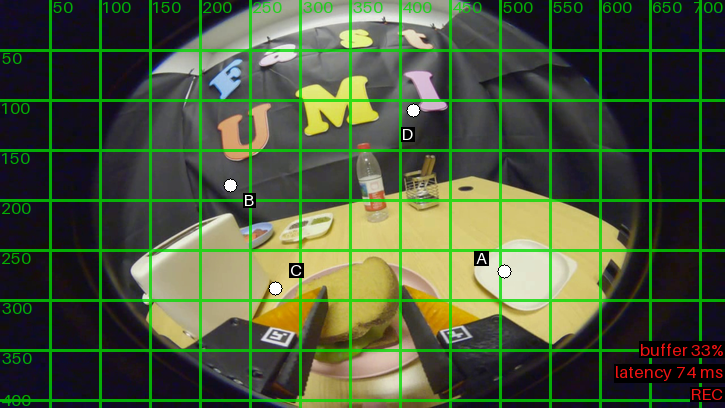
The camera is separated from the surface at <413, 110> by 768 mm.
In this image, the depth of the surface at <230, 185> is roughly 722 mm.
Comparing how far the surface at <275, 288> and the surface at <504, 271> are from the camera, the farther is the surface at <275, 288>.
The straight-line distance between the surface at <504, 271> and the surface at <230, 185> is 1058 mm.
